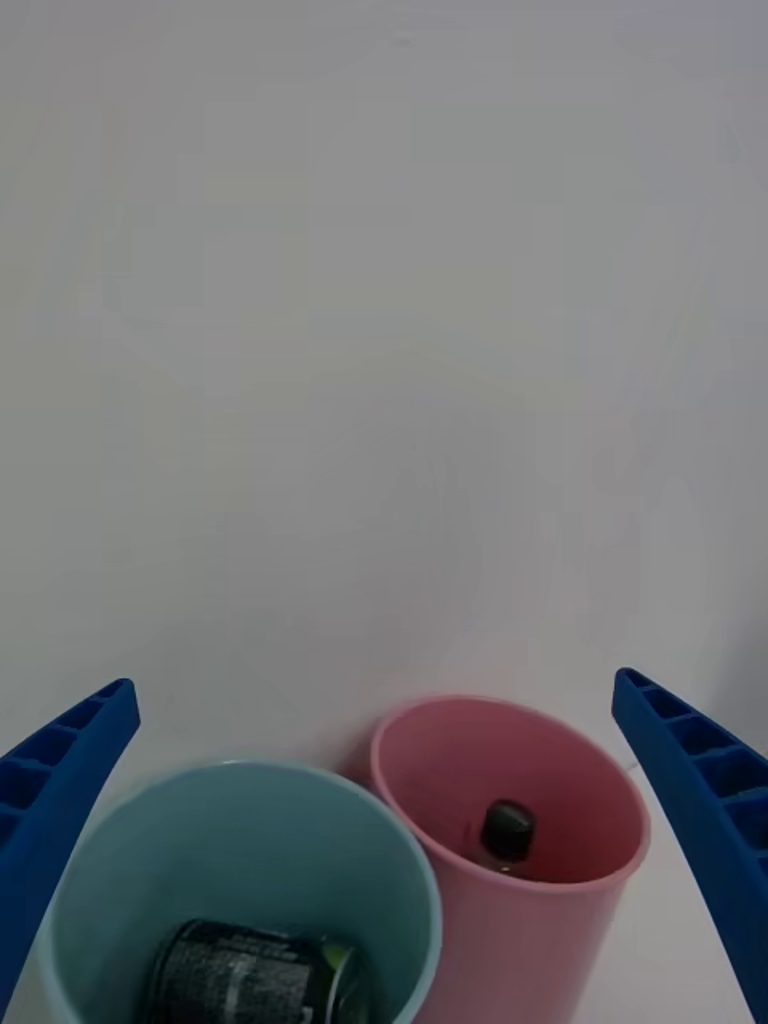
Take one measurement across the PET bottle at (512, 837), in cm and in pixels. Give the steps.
Actual size ≈ 3.5 cm
Edge pixels: (481, 829), (532, 842)
Apparent size = sqrt((532 - 481)^2 + (842 - 829)^2) = 53 px
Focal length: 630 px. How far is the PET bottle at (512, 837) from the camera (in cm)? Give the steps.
Depth = focal length * actual size / apparent size = 630 * 3.5 / 53 = 41.6 cm
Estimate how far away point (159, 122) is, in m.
0.251
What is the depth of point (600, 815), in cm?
38.9
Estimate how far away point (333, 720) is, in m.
0.395
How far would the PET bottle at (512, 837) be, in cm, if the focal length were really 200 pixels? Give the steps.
Depth = focal length * actual size / apparent size = 200 * 3.5 / 53 = 13.2 cm
